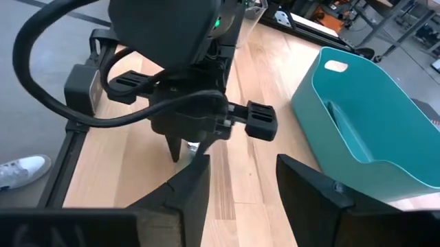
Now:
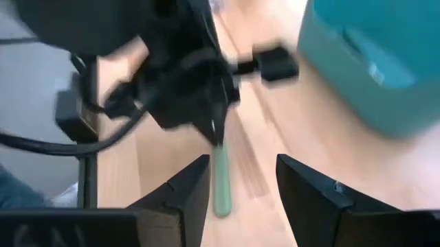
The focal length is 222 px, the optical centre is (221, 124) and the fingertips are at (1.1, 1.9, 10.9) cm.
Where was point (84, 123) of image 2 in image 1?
[90, 99]
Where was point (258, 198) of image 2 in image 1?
[225, 222]
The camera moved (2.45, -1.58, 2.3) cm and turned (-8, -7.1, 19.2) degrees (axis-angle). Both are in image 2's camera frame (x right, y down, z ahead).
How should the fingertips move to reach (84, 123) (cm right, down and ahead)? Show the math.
Match in image 1: (90, 99)
Lens distortion: small
Without the rotation = (90, 99) rotated by (8, 7.1, -19.2) degrees = (117, 108)
Disparity in x = 117 - 84 = 33 px
Pixels from centre = 117 - 221 = -104 px
Depth = (focal length * move right - pixels from centre * move ahead) / disparity = (222 * 2.45 - (-104) * 2.3) / 33 = (543.9 - (-239.2)) / 33 = 783.1 / 33 = 23.7 cm
Right of the camera ~ -14.8 cm
Down from the camera ~ -0.1 cm
From the fingertips = (right, down, depth) - fingertips = (-14.8, -0.1, 23.7) - (1.1, 1.9, 10.9) = (-15.9, -2.0, 12.8) cm
Between the fingers? no
